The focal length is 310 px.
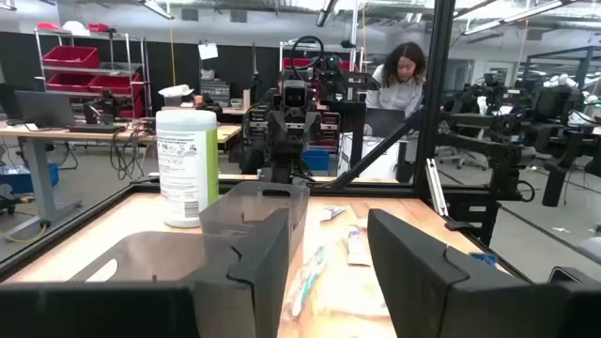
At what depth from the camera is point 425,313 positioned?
0.217 ft

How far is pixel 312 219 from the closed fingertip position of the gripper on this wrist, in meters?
0.529

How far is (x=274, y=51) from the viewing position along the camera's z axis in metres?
4.430

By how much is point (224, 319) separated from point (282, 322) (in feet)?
1.102

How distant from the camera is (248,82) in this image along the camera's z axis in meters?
4.454

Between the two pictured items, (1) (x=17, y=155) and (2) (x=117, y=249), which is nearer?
(2) (x=117, y=249)

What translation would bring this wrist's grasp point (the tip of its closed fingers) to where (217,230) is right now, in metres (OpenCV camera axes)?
(-0.129, 0.062, 0.311)

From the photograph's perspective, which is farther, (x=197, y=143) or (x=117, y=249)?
(x=197, y=143)

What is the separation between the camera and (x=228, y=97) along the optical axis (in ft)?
14.186

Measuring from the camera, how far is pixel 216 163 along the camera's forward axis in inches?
23.10

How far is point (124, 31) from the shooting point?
4.177m

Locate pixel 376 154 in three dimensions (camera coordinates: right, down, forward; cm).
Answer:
(18.1, -4.4, 75.7)

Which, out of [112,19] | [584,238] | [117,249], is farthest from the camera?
[112,19]

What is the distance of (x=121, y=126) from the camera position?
2.098m

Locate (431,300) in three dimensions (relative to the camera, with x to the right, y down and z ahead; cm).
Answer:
(2.7, 2.7, 6.3)

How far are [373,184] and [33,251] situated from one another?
2.309 ft

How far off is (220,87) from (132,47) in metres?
1.273

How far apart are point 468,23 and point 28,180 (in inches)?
214.93

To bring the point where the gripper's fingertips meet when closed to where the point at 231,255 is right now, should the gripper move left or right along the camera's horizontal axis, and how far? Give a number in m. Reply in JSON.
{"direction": "left", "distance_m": 0.027}

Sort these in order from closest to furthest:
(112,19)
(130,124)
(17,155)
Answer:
1. (130,124)
2. (17,155)
3. (112,19)

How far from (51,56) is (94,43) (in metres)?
0.525

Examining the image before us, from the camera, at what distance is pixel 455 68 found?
4302 mm

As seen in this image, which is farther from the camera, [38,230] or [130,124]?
[38,230]

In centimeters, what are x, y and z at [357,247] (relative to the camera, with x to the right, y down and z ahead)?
(9.4, 13.0, 52.5)

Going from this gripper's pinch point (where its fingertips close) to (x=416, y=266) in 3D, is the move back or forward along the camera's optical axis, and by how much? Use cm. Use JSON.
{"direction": "back", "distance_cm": 4.1}

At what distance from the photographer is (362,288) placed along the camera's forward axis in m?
0.414

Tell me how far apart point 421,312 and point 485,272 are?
1.7cm
